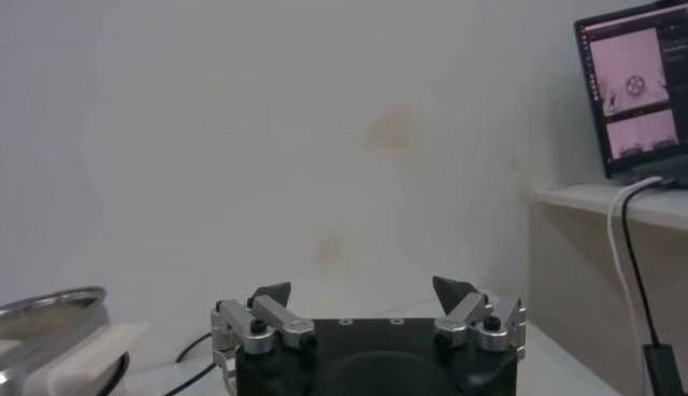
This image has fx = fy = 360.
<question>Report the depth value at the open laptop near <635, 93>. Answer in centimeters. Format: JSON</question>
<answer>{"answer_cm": 58.0}</answer>
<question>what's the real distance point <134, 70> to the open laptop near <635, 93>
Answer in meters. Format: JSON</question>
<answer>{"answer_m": 0.840}</answer>
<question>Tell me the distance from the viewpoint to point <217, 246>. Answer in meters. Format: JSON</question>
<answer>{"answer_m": 0.639}</answer>
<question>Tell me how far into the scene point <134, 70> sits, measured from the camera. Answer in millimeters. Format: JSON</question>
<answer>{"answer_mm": 596}</answer>
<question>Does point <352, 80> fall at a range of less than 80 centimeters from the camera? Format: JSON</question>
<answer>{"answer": true}</answer>
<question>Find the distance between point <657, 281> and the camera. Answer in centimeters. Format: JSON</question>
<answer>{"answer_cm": 64.6}</answer>
